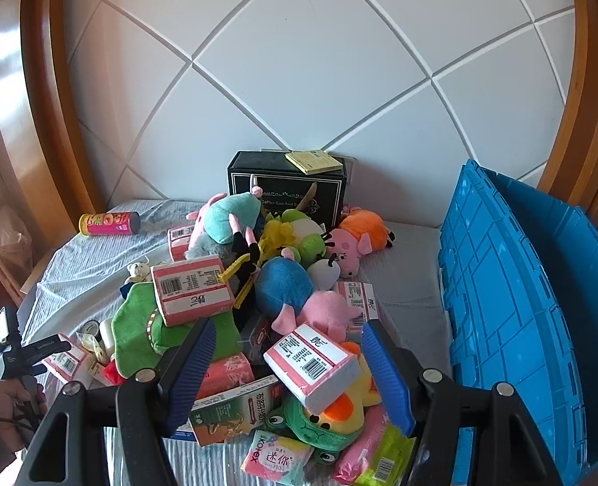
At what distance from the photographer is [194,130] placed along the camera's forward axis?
68.1 centimetres

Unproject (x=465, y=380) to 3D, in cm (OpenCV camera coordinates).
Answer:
(25.4, 20.3, 31.1)

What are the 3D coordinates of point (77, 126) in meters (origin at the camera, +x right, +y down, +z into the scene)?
(-0.715, -0.395, 0.599)

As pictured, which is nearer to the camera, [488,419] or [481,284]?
[488,419]

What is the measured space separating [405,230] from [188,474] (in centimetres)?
80.1

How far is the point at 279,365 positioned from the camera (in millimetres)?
347

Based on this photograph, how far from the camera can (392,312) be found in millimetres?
549

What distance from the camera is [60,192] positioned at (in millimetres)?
672

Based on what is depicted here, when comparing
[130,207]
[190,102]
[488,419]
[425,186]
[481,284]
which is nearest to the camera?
[488,419]

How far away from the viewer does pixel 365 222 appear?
64.6 centimetres

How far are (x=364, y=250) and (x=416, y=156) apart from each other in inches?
12.31

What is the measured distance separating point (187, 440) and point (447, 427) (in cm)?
43.4

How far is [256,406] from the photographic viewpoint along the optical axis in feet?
1.12

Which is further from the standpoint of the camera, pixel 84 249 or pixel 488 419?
pixel 84 249

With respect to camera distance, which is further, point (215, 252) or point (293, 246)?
point (293, 246)

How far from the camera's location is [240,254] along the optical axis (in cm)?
47.0

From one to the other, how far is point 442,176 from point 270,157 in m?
0.49

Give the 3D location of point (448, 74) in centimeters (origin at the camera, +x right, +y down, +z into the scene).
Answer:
(37.7, -42.3, 50.2)

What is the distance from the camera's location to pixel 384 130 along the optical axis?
0.64 meters

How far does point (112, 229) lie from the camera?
0.65 metres

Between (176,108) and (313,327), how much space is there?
670mm

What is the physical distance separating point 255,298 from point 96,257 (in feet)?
1.72

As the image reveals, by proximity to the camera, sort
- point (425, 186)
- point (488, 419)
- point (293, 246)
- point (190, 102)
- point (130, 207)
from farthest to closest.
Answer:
point (130, 207) > point (425, 186) > point (190, 102) > point (293, 246) > point (488, 419)
